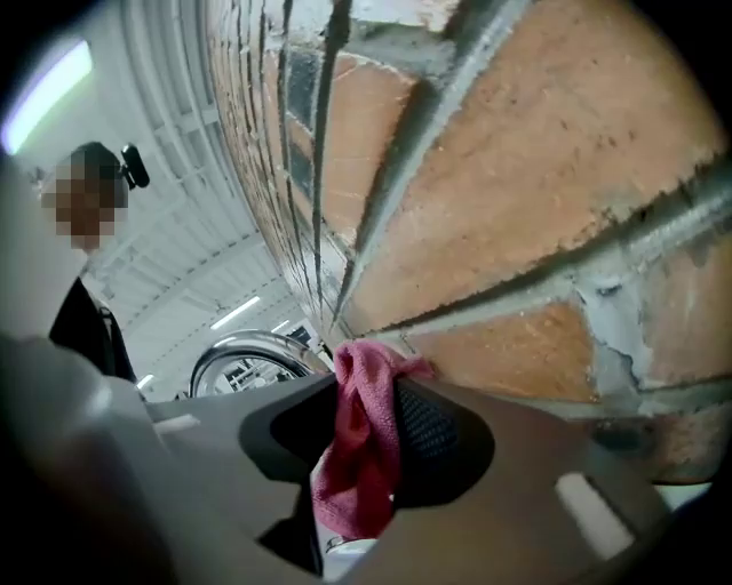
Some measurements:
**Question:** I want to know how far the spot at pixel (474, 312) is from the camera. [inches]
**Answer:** 2.6 inches, roughly.

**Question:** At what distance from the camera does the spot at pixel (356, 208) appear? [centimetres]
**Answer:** Somewhere near 9.4 centimetres.

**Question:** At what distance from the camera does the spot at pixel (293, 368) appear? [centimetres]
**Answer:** 12.1 centimetres from the camera.

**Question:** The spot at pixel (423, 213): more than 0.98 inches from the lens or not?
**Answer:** yes

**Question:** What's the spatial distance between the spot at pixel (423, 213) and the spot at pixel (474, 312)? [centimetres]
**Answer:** Around 4.5 centimetres.

